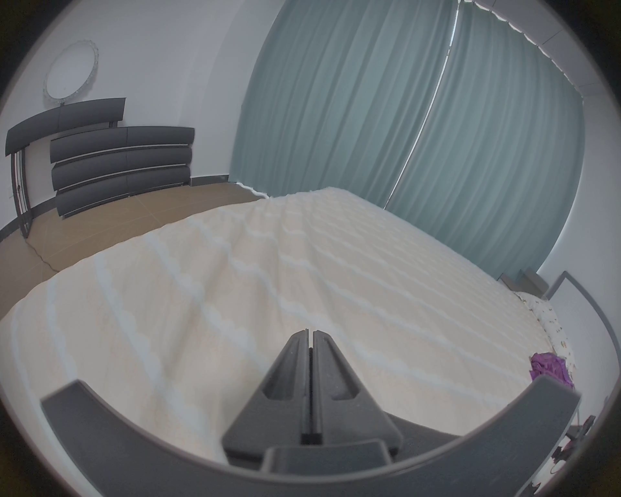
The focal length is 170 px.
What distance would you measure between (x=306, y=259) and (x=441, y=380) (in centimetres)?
25.8

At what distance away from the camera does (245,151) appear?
1.561m

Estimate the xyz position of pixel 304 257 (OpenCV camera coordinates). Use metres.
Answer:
(-0.010, 0.015, 0.267)

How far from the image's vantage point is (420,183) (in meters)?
1.050

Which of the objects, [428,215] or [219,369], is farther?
[428,215]

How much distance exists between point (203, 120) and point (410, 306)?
186.1 centimetres

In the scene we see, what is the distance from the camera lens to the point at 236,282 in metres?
0.182

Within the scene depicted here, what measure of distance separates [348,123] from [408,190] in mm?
699

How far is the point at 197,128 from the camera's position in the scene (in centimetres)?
109.8

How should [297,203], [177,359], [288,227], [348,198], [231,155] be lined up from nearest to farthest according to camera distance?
[177,359]
[288,227]
[297,203]
[348,198]
[231,155]

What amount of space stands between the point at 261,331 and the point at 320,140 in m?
1.463

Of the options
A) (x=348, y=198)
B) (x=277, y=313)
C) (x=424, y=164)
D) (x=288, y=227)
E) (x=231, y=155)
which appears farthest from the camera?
(x=231, y=155)

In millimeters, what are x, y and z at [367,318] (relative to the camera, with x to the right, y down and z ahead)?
(75, 91, 201)

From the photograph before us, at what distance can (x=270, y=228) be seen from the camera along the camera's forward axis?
30.7 cm

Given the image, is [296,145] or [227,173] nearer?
[296,145]

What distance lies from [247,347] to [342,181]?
1.372m

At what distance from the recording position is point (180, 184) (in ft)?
4.183

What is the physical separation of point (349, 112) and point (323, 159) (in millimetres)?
431

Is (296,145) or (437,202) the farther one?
(296,145)

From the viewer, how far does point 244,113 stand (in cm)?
135.2

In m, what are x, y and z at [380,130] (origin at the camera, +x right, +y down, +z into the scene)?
(0.516, -0.870, 1.024)

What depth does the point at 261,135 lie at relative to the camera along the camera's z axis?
1.415m
